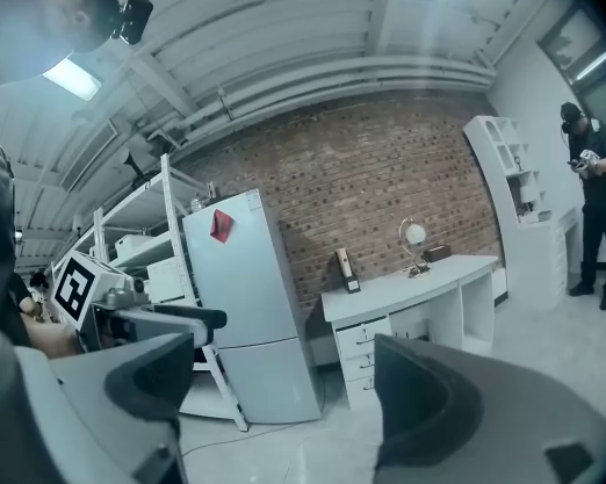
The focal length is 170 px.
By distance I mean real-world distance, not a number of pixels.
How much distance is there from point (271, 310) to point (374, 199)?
48.92 inches

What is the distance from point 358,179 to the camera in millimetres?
1497

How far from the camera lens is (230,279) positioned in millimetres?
877

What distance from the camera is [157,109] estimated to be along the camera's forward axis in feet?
3.689

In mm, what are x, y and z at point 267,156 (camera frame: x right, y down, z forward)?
(-320, -815, 1549)

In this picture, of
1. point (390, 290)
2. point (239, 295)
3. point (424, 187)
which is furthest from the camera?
point (424, 187)

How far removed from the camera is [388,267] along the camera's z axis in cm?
144.7

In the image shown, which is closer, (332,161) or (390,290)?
(390,290)

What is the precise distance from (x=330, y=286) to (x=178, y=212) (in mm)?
1304

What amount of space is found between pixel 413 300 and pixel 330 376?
102.3 cm

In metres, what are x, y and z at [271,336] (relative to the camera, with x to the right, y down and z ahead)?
(-0.164, 0.505, 0.852)

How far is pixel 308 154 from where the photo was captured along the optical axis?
1.528 meters

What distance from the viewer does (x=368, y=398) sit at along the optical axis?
864mm

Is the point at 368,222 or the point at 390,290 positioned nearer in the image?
the point at 390,290

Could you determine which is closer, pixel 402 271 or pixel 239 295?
pixel 239 295

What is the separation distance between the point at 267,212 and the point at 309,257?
61.2 cm

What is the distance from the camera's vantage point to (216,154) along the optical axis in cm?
158.2

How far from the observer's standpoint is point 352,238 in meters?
1.476

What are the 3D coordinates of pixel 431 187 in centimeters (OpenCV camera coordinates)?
(121.0, -52.0, 145.7)

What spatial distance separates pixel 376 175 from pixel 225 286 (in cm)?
149.5

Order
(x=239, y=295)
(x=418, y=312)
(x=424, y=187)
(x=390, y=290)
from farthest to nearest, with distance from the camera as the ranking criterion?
1. (x=424, y=187)
2. (x=418, y=312)
3. (x=390, y=290)
4. (x=239, y=295)

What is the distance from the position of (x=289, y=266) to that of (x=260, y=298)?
581mm

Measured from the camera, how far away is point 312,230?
1.495 m
